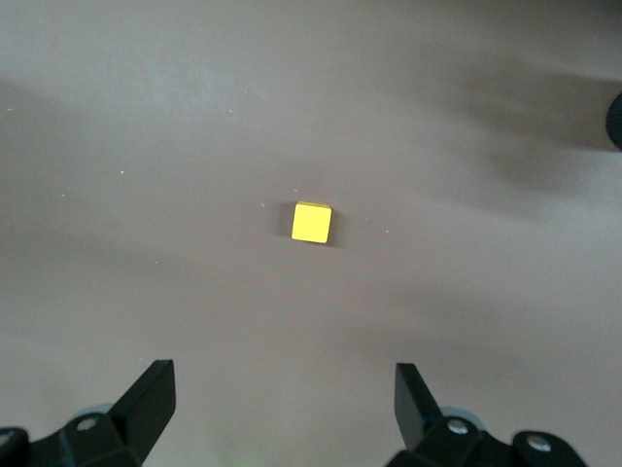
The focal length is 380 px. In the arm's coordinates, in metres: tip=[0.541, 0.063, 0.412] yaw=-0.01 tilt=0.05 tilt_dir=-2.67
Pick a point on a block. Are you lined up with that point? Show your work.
Block: at (312, 218)
Where the gripper would land: (315, 241)
Error right in the image ≈ -0.003 m
Error up in the image ≈ 0.032 m
Image right, in the arm's axes = (cos(yaw), sin(yaw)) = (cos(-0.01), sin(-0.01)) = (1.000, -0.010)
Image up, in the arm's axes = (-sin(yaw), cos(yaw)) = (0.010, 1.000)
Move = error right * image right + error up * image up = -0.003 * (1.000, -0.010) + 0.032 * (0.010, 1.000) = (-0.003, 0.032) m
Target = tip + move = (0.541, 0.063) + (-0.003, 0.032) = (0.538, 0.095) m
Distance to move = sqrt((-0.003)^2 + 0.032^2) = 0.032 m
Lined up (within 0.02 m)? 0.032 >= 0.02, so no
